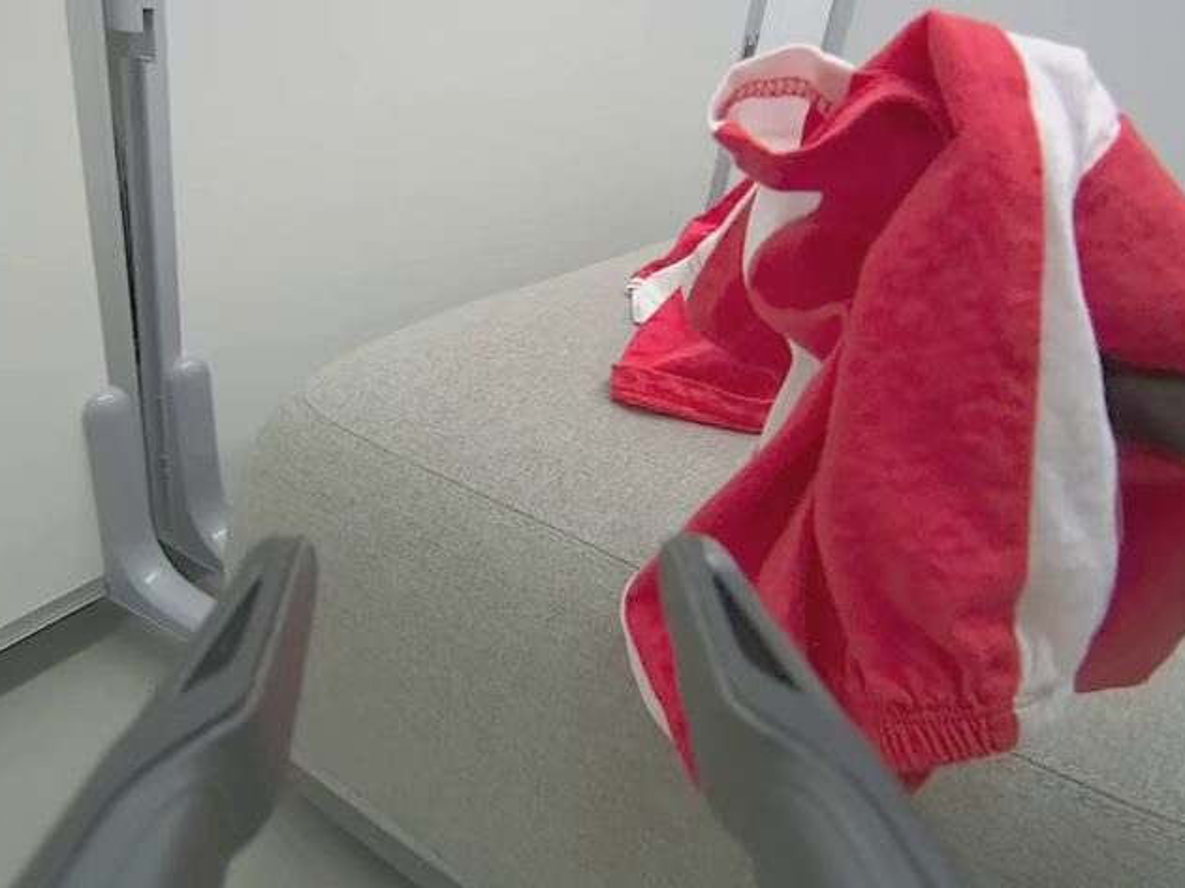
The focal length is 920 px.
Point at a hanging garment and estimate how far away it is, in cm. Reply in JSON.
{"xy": [952, 379], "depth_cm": 16.8}
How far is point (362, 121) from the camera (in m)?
0.81
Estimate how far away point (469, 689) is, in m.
0.44
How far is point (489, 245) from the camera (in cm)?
104.7
